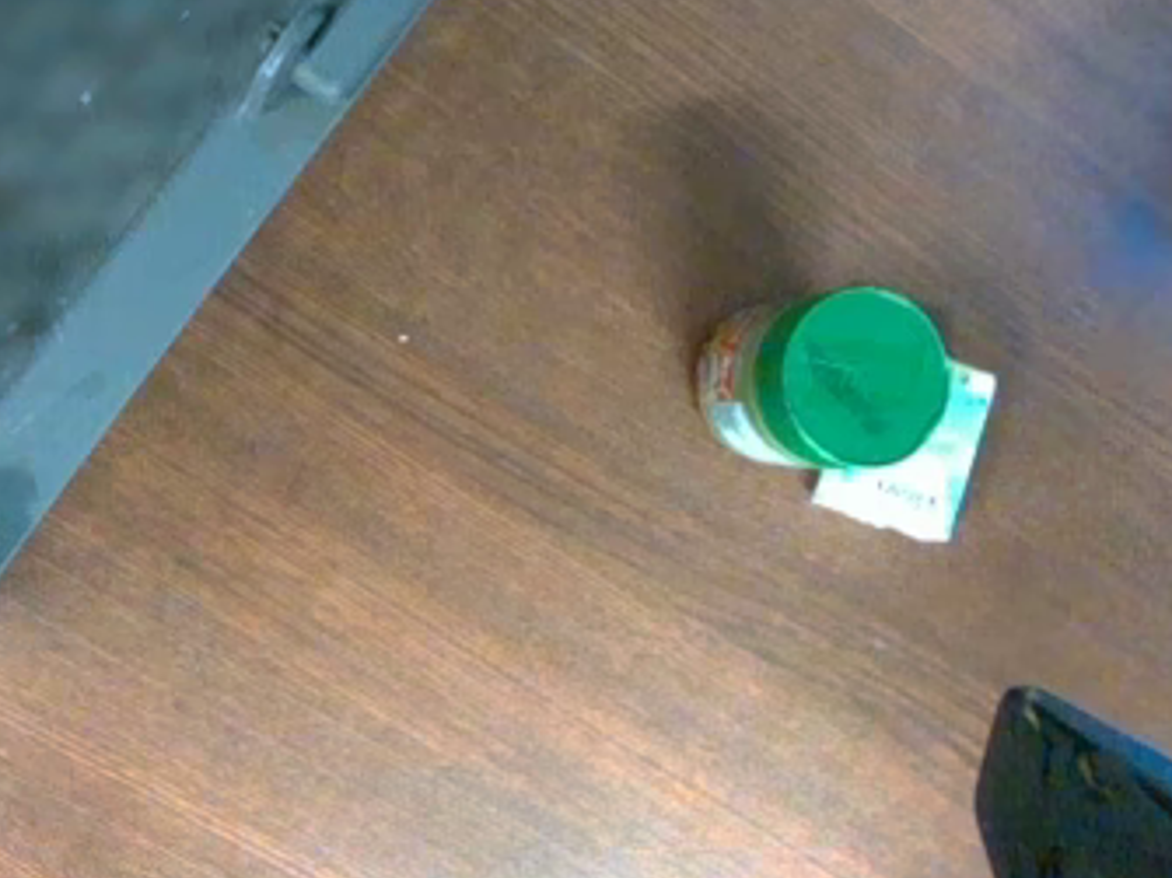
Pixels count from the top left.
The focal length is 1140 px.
1. What's the jar's width (millimetres)? Leave out the unit.
60
2. How much distance separates the camera from the jar (millimetres)? Leave out the unit.
406
3. How long do you think the jar is (millimetres)? Leave out the unit.
95
